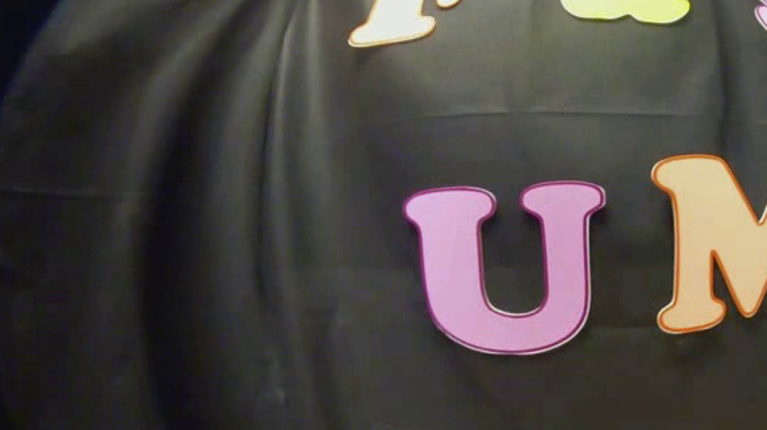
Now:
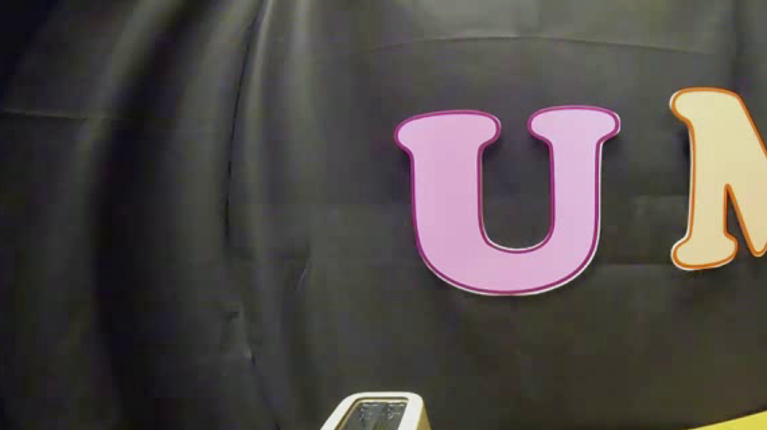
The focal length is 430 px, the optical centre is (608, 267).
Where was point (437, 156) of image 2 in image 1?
[441, 230]
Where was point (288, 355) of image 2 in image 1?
[318, 397]
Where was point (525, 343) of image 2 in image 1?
[526, 395]
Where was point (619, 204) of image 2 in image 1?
[609, 272]
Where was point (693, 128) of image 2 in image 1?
[676, 197]
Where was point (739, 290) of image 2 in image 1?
[731, 348]
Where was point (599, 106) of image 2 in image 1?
[585, 181]
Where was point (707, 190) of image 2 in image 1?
[692, 257]
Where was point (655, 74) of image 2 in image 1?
[642, 141]
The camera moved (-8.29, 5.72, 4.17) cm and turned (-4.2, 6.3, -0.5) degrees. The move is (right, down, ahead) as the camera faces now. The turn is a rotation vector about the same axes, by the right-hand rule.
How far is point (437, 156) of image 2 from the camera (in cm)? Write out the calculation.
In image 1: (441, 230)
Lens distortion: too large to triangulate
Depth by eye ≈ 51.6 cm
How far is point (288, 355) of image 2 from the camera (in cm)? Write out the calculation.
In image 1: (318, 397)
Lens distortion: too large to triangulate
Depth by eye ≈ 50.2 cm
